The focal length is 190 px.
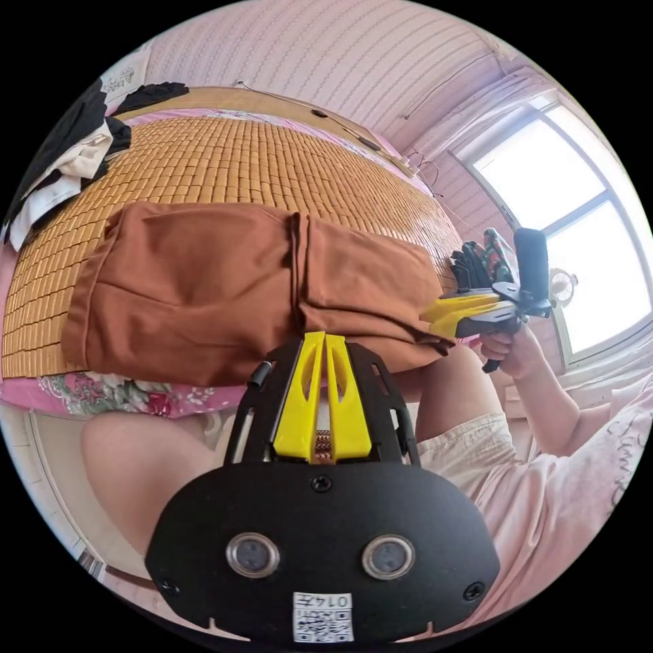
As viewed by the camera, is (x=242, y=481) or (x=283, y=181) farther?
(x=283, y=181)

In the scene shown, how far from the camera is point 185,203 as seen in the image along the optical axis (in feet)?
0.55

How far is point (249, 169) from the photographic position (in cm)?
29.4

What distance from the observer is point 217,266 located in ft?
0.58

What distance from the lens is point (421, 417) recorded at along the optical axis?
35.0 cm

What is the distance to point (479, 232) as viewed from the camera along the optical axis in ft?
3.69

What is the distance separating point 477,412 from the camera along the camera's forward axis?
0.27 meters

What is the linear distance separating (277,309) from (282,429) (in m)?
0.16

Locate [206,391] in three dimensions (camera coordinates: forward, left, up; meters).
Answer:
(0.185, 0.140, -0.066)

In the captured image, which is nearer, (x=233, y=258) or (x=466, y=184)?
(x=233, y=258)

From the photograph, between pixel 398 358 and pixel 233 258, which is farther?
pixel 398 358

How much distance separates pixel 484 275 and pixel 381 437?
26.68 inches

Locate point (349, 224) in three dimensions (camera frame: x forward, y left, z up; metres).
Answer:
(0.375, -0.043, 0.235)

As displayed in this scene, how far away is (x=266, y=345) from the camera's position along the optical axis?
0.19 m

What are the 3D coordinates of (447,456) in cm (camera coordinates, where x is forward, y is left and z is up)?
(21.7, -17.6, -18.2)

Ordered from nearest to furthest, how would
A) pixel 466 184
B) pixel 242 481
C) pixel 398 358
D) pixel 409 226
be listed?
pixel 242 481 < pixel 398 358 < pixel 409 226 < pixel 466 184

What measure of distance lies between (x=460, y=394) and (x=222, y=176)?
63.3 cm

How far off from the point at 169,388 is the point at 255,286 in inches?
5.90

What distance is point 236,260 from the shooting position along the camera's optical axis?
0.19 meters

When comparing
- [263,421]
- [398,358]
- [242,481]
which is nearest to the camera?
[242,481]

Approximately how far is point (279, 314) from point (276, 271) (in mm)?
60

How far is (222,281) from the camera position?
17.8 centimetres

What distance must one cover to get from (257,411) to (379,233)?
0.47 metres
